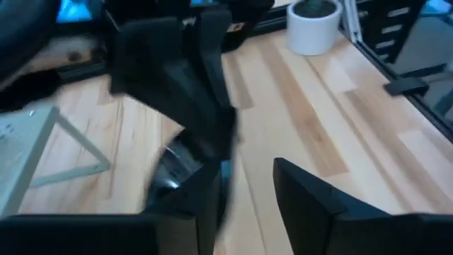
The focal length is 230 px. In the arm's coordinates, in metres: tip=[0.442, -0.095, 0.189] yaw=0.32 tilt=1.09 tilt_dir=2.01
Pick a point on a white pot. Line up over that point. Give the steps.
White pot: pixel (312, 32)
Where the gripper would land: below the picture
Error right in the picture ≈ 0.119 m
Error up in the picture ≈ 0.357 m
Picture right, in the arm's axes = (cos(yaw), sin(yaw)) = (cos(0.32), sin(0.32)) = (0.949, 0.315)
Picture up, in the arm's axes = (-sin(yaw), cos(yaw)) = (-0.315, 0.949)
Move = error right × picture right + error up × picture up = 0.119 × (0.949, 0.315) + 0.357 × (-0.315, 0.949) = (0.000, 0.376) m
Goal = tip + move = (0.442, -0.095) + (0.000, 0.376) = (0.442, 0.281) m
Length of the move = √(0.000² + 0.376²) = 0.376 m
Lined up to begin with (within 0.02 m)? 0.376 ≥ 0.02, so no
